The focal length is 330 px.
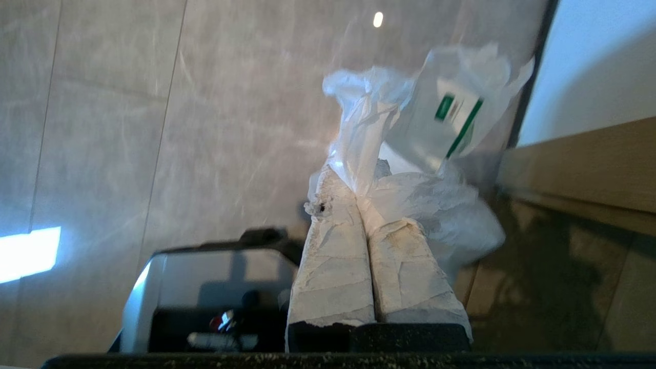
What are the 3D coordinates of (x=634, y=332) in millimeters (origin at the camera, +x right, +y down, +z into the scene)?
(608, 287, 644)

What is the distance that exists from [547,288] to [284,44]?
807 mm

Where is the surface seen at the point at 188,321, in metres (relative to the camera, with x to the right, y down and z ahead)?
(-0.248, 0.241, 0.591)

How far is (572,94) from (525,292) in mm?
452

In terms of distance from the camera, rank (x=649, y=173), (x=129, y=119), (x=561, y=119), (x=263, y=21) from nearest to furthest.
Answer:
1. (x=649, y=173)
2. (x=561, y=119)
3. (x=263, y=21)
4. (x=129, y=119)

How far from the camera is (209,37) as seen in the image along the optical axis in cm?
85.5

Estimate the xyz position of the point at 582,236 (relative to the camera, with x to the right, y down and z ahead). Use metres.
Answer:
(0.519, 0.099, 0.660)

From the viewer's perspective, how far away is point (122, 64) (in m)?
0.927

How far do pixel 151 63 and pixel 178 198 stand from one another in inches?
14.84

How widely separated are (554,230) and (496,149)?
0.664 ft

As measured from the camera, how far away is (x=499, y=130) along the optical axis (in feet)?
2.288

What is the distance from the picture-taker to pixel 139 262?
3.059ft

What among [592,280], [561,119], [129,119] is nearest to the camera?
[561,119]

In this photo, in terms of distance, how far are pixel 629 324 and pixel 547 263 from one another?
0.183 meters

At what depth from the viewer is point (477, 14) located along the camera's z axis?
69.6cm

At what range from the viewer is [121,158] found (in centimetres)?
93.7

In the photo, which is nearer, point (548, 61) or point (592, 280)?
point (548, 61)

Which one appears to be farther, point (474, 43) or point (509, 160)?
point (474, 43)

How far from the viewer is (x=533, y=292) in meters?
0.689

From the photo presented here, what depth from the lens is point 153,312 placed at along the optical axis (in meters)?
0.608

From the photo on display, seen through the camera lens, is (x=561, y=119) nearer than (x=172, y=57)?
Yes

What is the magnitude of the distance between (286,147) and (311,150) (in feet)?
0.217

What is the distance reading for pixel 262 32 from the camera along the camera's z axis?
81.8 cm
